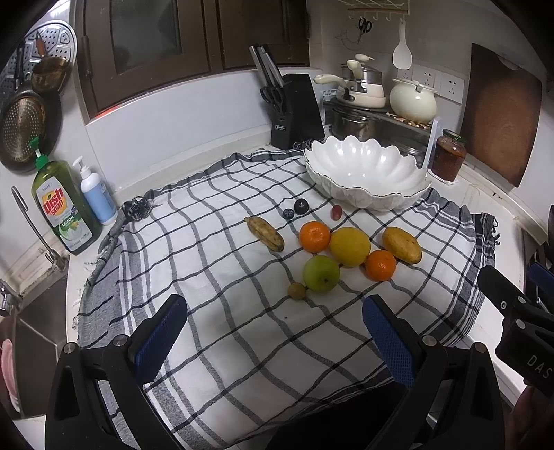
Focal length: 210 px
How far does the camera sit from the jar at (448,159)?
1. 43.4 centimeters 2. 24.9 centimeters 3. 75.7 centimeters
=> 1
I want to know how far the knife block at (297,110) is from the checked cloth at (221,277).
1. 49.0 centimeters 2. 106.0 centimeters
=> 1
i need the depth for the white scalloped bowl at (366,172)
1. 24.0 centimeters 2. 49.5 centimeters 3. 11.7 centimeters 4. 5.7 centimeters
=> 2
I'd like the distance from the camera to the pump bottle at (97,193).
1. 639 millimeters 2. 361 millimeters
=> 2
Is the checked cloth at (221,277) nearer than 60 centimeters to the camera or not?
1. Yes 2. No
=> 1
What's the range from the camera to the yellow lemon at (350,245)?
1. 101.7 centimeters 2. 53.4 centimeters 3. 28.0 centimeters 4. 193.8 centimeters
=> 3
